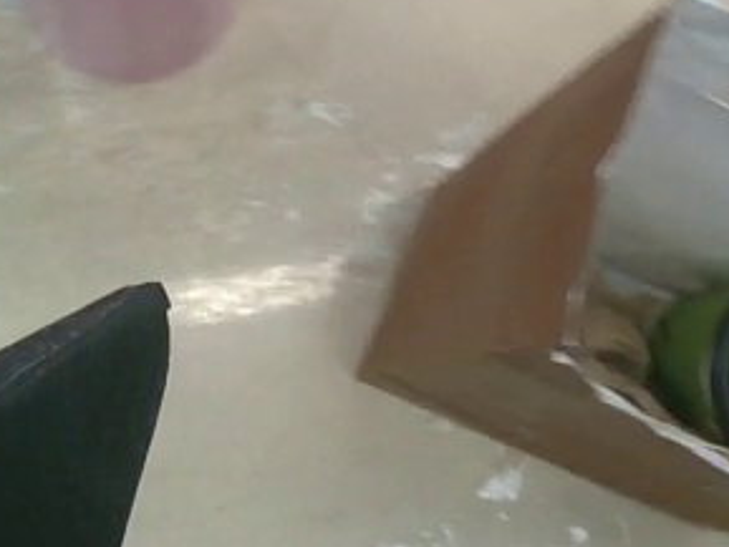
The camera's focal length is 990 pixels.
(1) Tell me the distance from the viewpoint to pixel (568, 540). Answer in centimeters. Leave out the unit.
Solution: 51.3
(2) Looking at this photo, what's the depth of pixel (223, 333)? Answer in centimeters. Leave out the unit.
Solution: 49.4
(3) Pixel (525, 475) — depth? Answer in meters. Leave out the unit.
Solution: 0.513
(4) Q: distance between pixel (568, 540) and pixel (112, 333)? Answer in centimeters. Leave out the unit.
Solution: 42.3
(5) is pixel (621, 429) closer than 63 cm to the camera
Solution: yes
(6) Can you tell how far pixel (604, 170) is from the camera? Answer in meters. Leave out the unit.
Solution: 0.259
